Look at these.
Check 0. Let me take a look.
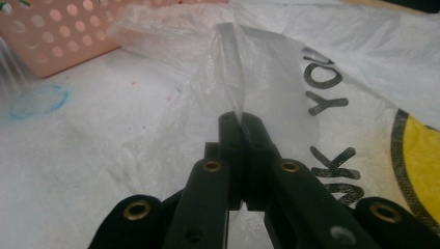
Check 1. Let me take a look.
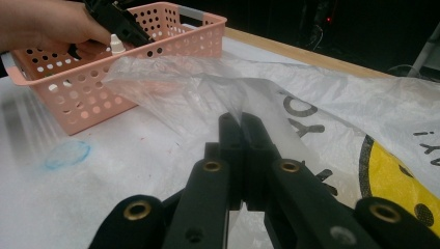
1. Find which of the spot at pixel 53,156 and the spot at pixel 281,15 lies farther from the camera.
The spot at pixel 281,15.
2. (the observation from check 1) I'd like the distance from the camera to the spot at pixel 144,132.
28.6 cm.
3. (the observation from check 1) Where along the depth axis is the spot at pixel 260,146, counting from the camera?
8.1 cm.
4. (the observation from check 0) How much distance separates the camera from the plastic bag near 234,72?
16.2 cm.
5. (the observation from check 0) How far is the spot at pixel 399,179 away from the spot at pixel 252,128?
11.2 cm.
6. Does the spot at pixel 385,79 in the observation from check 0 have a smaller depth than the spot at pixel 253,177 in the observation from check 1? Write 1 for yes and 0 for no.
0
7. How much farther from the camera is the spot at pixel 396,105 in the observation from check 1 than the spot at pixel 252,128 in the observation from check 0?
13.8 cm.
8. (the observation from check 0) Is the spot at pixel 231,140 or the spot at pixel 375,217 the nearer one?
The spot at pixel 375,217.
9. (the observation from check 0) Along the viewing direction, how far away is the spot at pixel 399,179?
13.9 cm.
